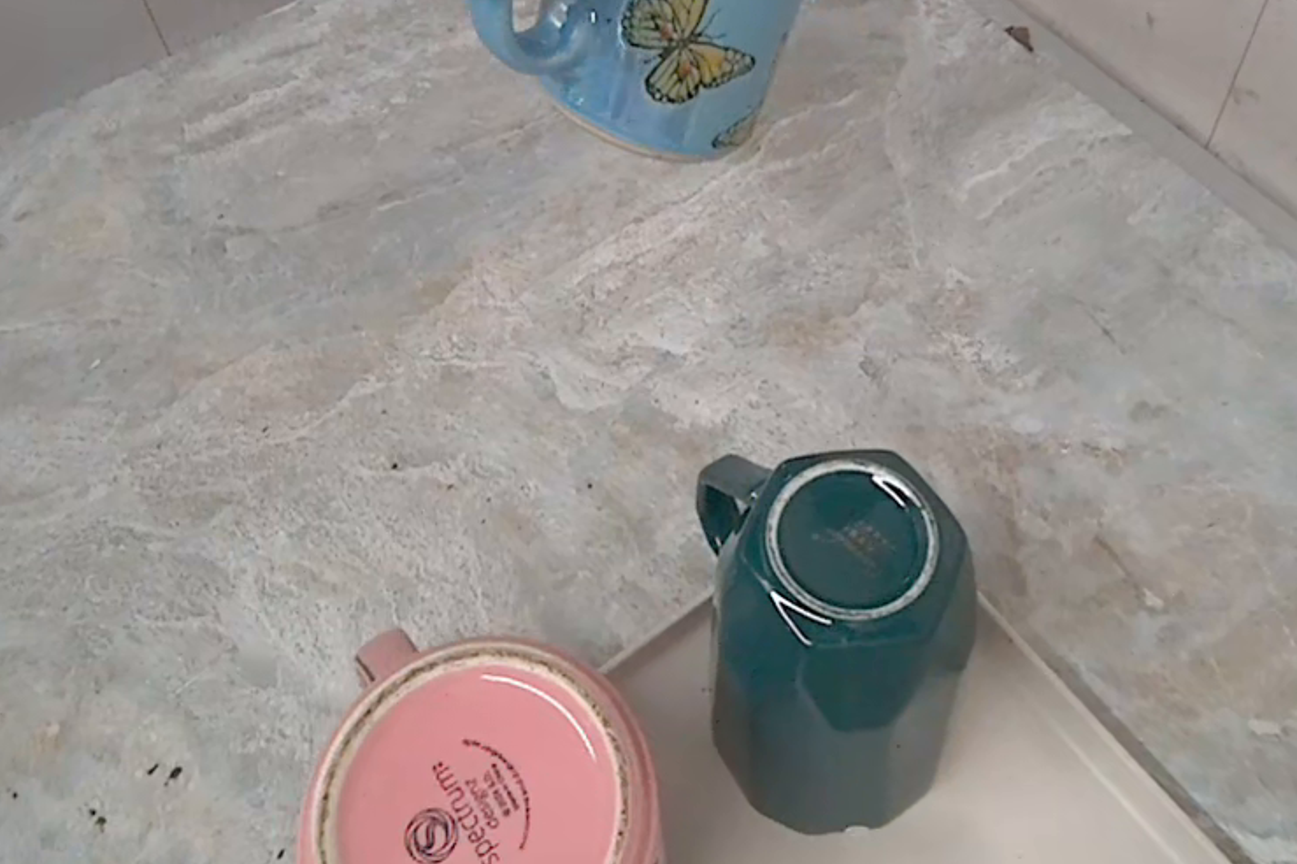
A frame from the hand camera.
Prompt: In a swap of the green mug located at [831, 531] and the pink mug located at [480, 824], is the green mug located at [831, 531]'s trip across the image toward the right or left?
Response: left

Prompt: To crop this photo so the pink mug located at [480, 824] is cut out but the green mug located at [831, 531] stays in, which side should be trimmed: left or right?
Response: left

